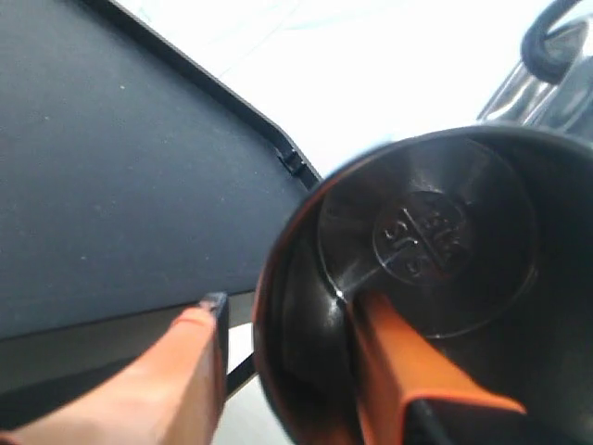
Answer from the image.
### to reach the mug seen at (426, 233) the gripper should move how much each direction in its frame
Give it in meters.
Estimate: 0.038 metres to the right, 0.019 metres up and 0.017 metres forward.

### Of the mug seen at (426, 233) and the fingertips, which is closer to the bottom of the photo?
The fingertips are closer to the bottom edge than the mug seen at (426, 233).

